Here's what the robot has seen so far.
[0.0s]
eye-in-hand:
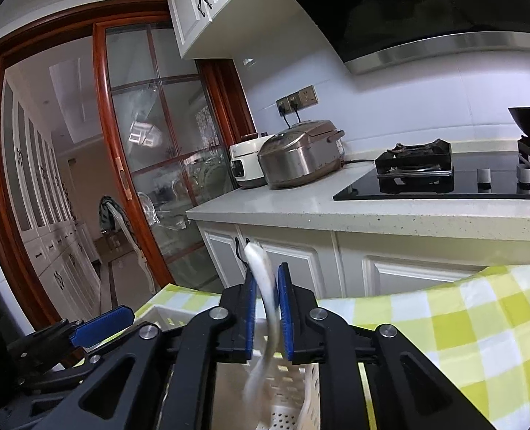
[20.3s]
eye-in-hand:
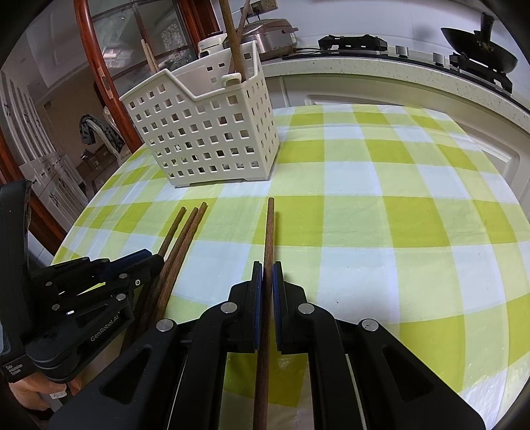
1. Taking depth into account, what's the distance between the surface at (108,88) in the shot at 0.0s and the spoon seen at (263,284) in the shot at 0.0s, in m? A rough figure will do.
1.29 meters.
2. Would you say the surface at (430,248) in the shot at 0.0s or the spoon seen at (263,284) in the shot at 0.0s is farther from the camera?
The surface at (430,248) in the shot at 0.0s.
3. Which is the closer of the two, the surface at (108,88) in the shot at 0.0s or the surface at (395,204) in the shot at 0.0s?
The surface at (395,204) in the shot at 0.0s.
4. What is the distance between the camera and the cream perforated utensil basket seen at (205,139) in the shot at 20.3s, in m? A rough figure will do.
0.19 meters.
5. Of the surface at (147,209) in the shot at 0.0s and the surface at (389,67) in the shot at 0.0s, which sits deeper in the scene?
The surface at (147,209) in the shot at 0.0s.
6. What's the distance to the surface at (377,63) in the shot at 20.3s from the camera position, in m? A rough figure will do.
0.29 meters.
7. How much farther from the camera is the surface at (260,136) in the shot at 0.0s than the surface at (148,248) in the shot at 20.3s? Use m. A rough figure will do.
0.92 meters.
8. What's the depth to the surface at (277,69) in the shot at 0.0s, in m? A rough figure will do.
1.02 meters.
